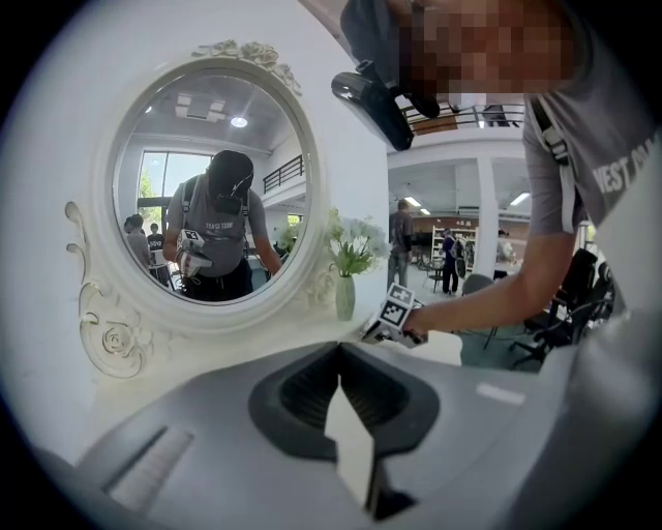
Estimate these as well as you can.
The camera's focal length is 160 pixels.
How far back from the lens is the point at column 359, row 198, in cm? Reply in plain English.
Answer:
From the viewpoint of this photo, the point at column 359, row 198 is 69 cm away.
How far back from the lens is the point at column 207, row 353, in cm? Reply in plain English.
Answer:
From the viewpoint of this photo, the point at column 207, row 353 is 26 cm away.
How far back from the lens is the vase at pixel column 344, row 294, in cm? Reply in plain English.
Answer:
From the viewpoint of this photo, the vase at pixel column 344, row 294 is 49 cm away.
How far back from the lens is the point at column 298, row 272, in cm? Reply in plain English.
Answer:
From the viewpoint of this photo, the point at column 298, row 272 is 44 cm away.
How far back from the lens is the point at column 368, row 233, in cm? Reply in plain English.
Answer:
From the viewpoint of this photo, the point at column 368, row 233 is 42 cm away.
